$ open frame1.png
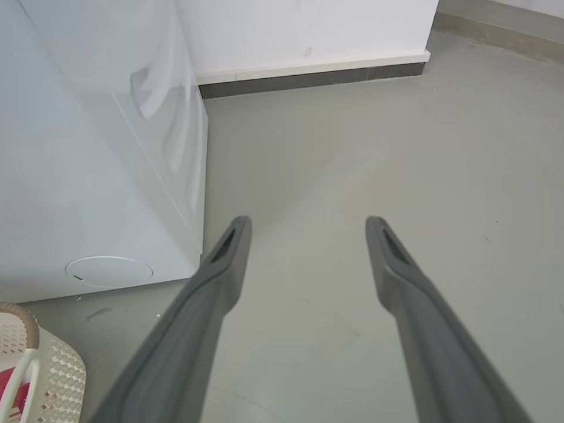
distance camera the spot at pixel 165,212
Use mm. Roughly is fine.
394
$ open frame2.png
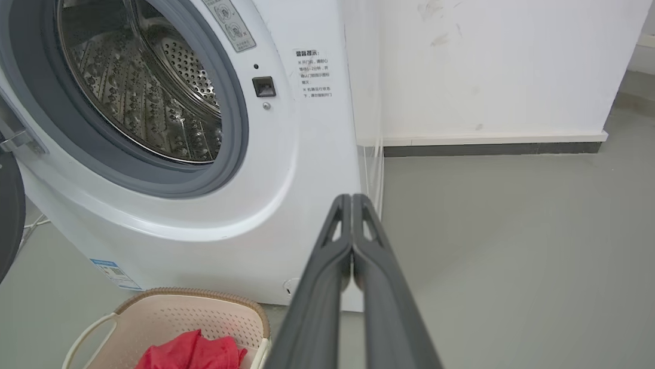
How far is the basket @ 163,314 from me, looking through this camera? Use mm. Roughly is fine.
577
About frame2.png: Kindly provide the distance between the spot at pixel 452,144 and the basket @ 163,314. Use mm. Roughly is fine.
898
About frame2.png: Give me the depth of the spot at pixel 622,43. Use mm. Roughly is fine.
671
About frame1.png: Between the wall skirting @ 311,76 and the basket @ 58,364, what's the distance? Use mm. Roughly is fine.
847
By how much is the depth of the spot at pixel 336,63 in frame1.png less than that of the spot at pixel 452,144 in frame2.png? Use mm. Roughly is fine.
129
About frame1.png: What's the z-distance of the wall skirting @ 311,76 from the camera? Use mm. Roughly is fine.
854
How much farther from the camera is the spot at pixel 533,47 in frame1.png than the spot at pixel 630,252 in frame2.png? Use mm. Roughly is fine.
327
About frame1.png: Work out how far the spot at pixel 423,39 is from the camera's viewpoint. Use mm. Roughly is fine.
795
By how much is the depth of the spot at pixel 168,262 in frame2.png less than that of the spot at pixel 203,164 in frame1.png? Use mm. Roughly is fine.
94
